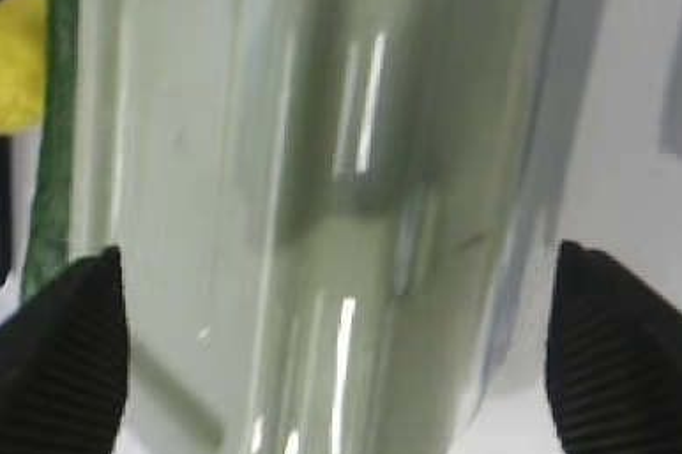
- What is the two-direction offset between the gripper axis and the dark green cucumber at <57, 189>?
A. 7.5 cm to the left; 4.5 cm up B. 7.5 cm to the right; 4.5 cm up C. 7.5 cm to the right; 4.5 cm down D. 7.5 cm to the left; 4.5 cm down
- D. 7.5 cm to the left; 4.5 cm down
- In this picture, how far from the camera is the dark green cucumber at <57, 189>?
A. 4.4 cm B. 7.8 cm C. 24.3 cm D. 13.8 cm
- C. 24.3 cm
